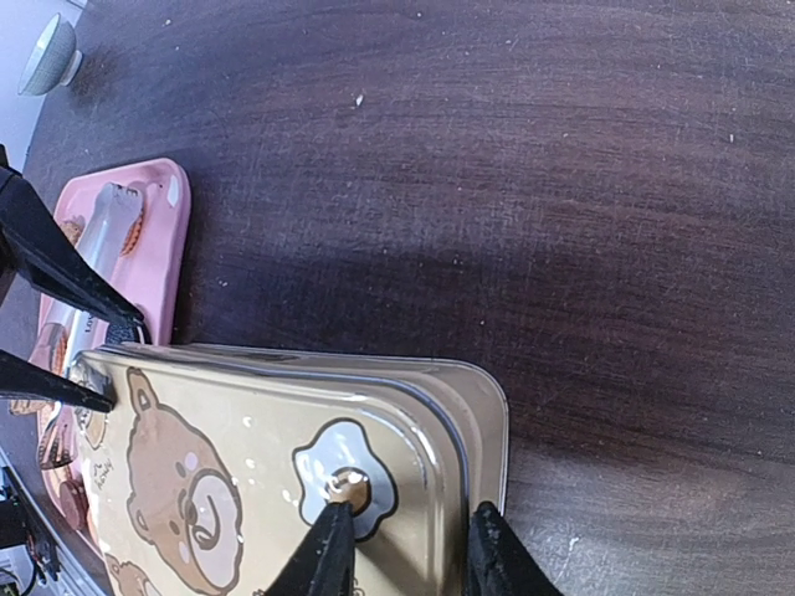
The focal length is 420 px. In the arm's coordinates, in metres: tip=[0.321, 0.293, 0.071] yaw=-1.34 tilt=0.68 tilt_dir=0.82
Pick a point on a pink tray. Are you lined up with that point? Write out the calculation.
Pink tray: at (144, 276)
Going straight down, the gripper lands at: (410, 520)
Offset right in the picture ~ -0.200 m
Offset up in the picture ~ 0.087 m
Picture right, in the arm's axes = (cos(yaw), sin(yaw)) = (cos(-1.34), sin(-1.34)) = (0.229, -0.973)
Picture up, in the arm's axes = (-sin(yaw), cos(yaw)) = (0.973, 0.229)
Move = offset right * picture right + offset up * picture up = -0.200 * (0.229, -0.973) + 0.087 * (0.973, 0.229) = (0.039, 0.215) m
New position = tip + move = (0.321, 0.293) + (0.039, 0.215) = (0.360, 0.508) m
Length of the move = sqrt(0.039**2 + 0.215**2) = 0.219 m
Lined up (within 0.02 m)? 0.219 >= 0.02, so no
